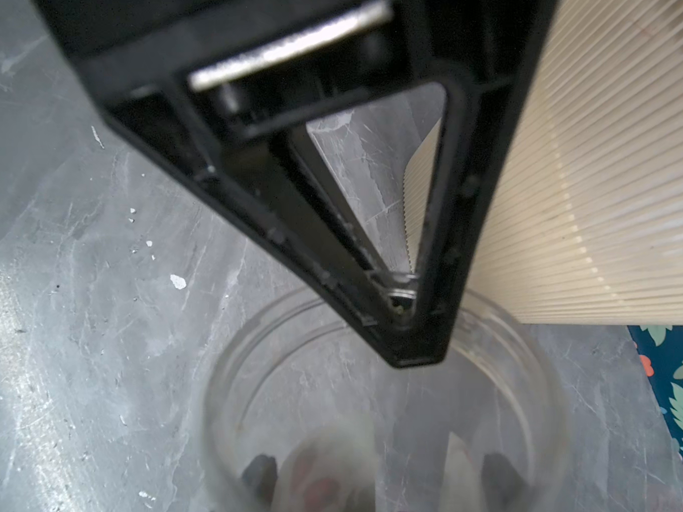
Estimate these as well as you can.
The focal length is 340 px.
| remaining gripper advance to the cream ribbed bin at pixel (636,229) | 8 centimeters. |
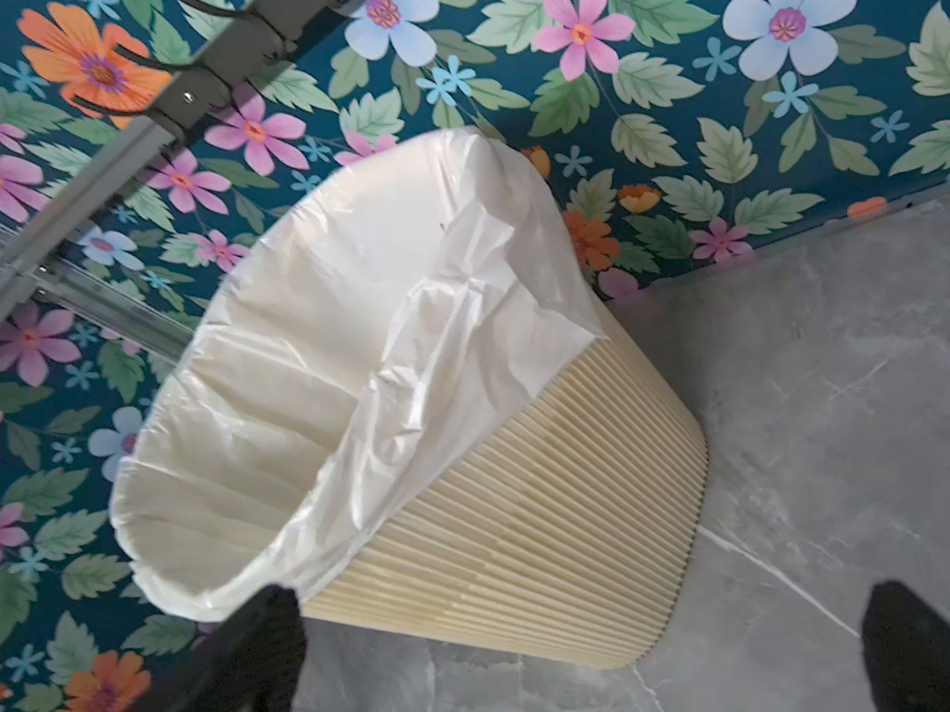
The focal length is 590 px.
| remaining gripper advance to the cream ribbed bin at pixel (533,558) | 16 centimeters. |
